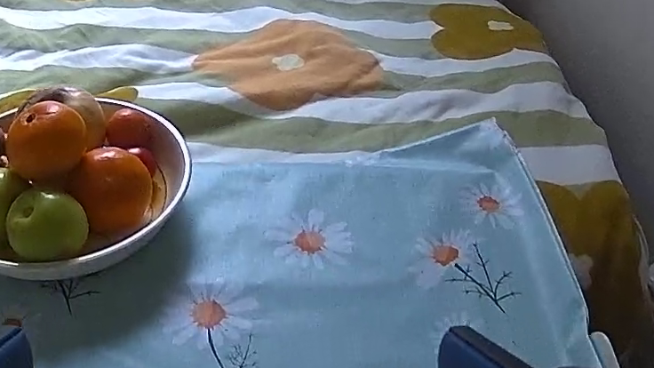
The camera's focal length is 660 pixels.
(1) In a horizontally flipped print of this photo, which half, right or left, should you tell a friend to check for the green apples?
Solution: Right
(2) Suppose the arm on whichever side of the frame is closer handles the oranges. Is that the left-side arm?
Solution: Yes
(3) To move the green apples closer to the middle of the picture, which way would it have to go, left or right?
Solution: Right
